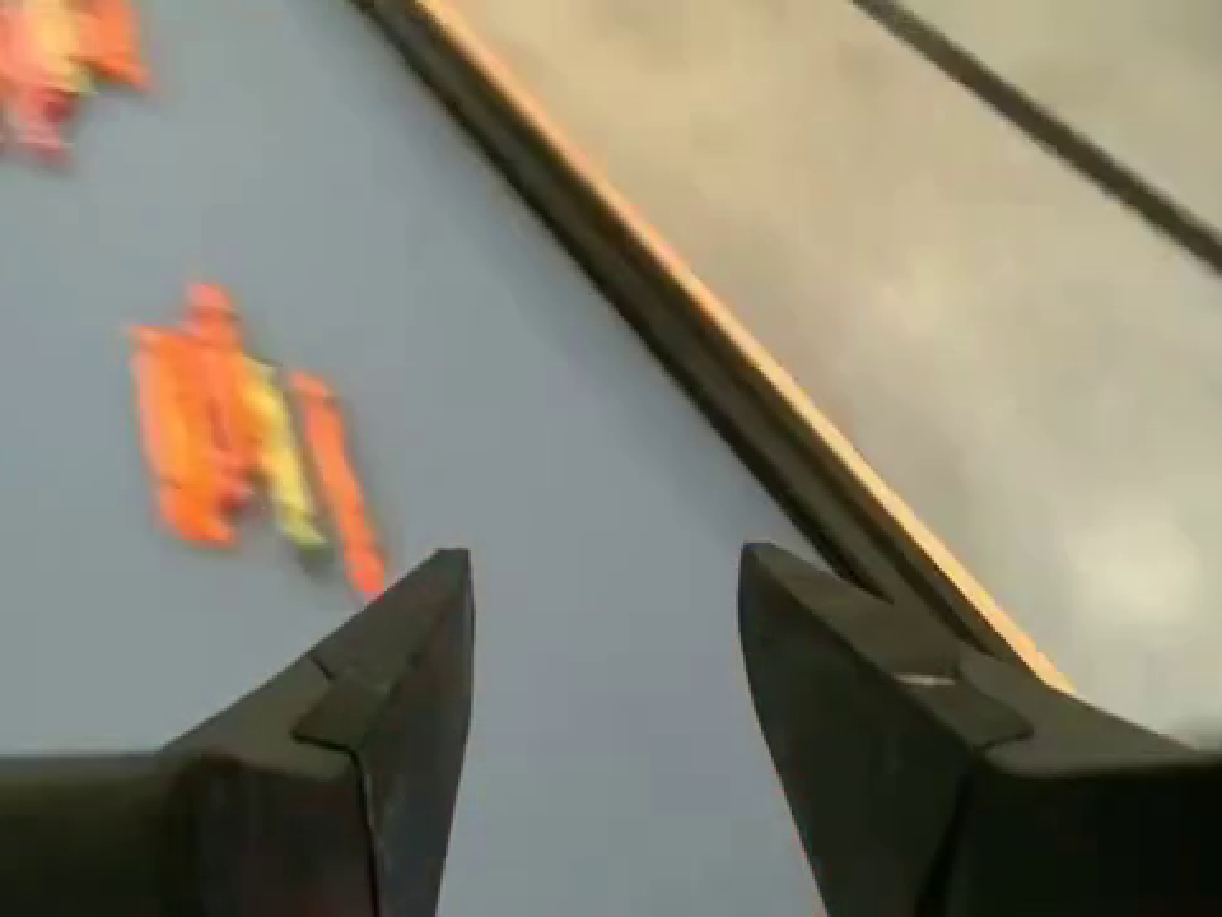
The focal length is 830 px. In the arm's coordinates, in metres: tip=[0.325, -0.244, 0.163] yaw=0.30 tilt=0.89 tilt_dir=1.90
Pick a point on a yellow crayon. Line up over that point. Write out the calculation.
Yellow crayon: at (263, 398)
Spot straight below the gripper: (578, 792)
Gap right in the picture ≈ -0.116 m
Gap up in the picture ≈ 0.139 m
Picture right, in the arm's axes = (cos(yaw), sin(yaw)) = (cos(0.30), sin(0.30)) = (0.955, 0.296)
Picture up, in the arm's axes = (-sin(yaw), cos(yaw)) = (-0.296, 0.955)
Move = gap right × picture right + gap up × picture up = -0.116 × (0.955, 0.296) + 0.139 × (-0.296, 0.955) = (-0.152, 0.098) m
Target = tip + move = (0.325, -0.244) + (-0.152, 0.098) = (0.173, -0.146) m
Distance to move = √((-0.152)² + 0.098²) = 0.181 m
Already lined up (within 0.02 m)? 0.181 ≥ 0.02, so no
